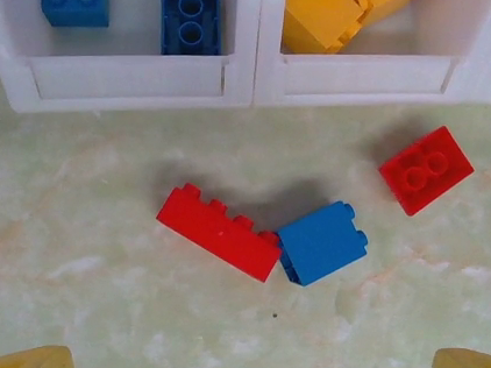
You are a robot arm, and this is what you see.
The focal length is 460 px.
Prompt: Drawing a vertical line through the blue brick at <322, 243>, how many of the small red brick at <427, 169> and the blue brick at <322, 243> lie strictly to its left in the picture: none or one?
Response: None.

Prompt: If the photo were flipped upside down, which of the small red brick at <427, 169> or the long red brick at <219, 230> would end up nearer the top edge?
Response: The long red brick.

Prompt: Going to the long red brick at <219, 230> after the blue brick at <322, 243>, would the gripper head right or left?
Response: Left.

